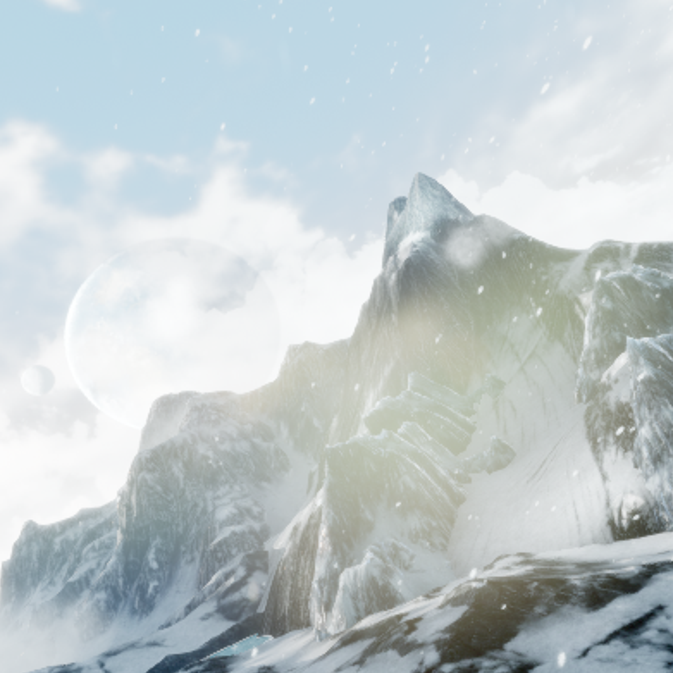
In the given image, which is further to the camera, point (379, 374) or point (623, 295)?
point (379, 374)

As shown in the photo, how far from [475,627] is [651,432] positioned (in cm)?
1100

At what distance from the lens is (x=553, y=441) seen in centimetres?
2475

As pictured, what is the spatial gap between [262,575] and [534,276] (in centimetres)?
3169

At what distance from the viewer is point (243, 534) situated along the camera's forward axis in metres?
53.4

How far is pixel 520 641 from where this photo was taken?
9889mm

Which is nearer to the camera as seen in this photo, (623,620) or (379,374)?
(623,620)

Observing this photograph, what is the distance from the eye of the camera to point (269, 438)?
77.0 m

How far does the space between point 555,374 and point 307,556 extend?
17.6 meters

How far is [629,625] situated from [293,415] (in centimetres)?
7037

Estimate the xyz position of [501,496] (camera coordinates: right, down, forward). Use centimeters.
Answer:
(709, 698, 2342)

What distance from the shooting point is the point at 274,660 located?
20.3 metres

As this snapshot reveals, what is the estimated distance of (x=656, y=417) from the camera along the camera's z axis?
60.0 feet

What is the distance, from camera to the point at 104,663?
3477 cm

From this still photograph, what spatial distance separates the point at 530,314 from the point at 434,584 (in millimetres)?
24628

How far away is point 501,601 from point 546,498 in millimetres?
10749

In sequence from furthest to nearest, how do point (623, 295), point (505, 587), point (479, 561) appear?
point (623, 295) > point (479, 561) > point (505, 587)

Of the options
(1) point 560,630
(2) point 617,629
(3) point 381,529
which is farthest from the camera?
(3) point 381,529

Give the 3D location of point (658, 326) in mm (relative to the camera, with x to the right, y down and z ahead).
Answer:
(15213, -357, 26492)

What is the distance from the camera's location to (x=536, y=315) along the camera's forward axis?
38696 millimetres

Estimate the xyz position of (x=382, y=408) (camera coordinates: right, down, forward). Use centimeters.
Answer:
(294, 477, 3501)

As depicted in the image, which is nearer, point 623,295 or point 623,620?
point 623,620

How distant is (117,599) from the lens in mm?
59829
